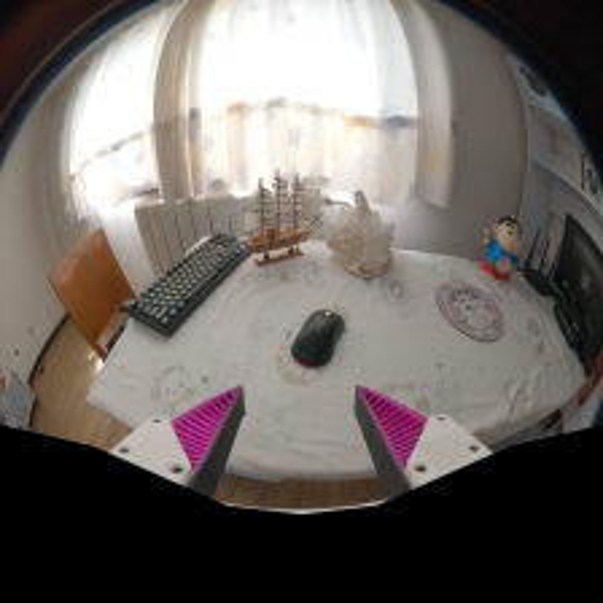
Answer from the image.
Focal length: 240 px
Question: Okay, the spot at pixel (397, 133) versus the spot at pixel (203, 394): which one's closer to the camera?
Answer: the spot at pixel (203, 394)

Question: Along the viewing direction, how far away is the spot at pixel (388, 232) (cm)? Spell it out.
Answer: fifty-one centimetres

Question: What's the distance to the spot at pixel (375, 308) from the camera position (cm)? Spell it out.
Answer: forty-eight centimetres

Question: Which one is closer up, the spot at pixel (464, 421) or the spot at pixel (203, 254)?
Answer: the spot at pixel (464, 421)

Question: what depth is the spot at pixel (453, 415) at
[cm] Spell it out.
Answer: twenty-nine centimetres

